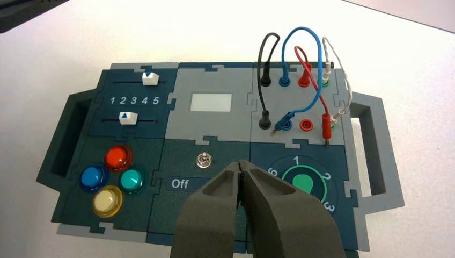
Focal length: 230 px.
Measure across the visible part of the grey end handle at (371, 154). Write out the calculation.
Real size ≈ 12.5 cm
Edge pixels: (358, 93), (383, 209)
Apparent size = √((383 - 358)² + (209 - 93)²) = 119 px
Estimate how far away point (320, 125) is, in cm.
25.1
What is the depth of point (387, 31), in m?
0.39
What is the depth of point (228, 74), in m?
0.29
